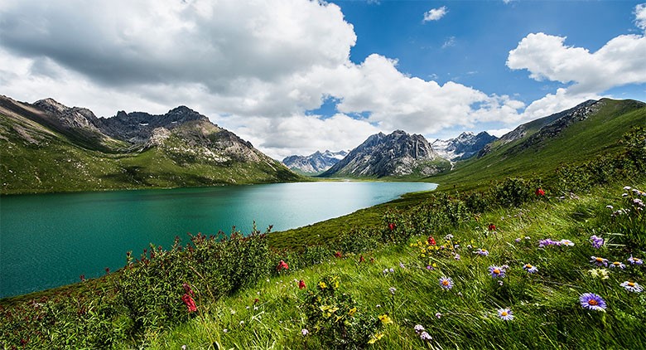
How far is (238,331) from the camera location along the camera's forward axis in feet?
13.0

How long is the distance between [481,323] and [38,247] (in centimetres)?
10079

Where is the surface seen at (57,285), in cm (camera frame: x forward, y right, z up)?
(4628, -4873, -2030)

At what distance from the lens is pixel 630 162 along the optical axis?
1098 cm

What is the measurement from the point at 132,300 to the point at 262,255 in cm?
484

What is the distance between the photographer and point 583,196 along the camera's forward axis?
24.3 feet

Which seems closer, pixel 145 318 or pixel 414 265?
pixel 414 265

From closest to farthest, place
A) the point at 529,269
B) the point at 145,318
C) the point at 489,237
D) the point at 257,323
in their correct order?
the point at 529,269, the point at 257,323, the point at 489,237, the point at 145,318

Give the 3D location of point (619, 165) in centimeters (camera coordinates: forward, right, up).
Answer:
(1352, 1592, 51)

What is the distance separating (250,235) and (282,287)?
6.15m

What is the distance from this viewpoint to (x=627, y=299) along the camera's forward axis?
1.76 m

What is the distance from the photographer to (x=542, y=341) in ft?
5.82

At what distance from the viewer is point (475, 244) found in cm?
502

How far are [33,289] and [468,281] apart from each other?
7084 centimetres

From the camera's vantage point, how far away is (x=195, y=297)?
8.01 m

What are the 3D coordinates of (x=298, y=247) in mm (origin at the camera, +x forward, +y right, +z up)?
(63875, -6190, -18361)

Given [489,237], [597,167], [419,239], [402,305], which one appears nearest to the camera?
[402,305]

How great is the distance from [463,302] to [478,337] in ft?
1.92

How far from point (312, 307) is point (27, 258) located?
90402mm

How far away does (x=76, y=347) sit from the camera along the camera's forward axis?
4.72m

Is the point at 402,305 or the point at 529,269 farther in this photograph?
the point at 402,305

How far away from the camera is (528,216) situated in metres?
6.21
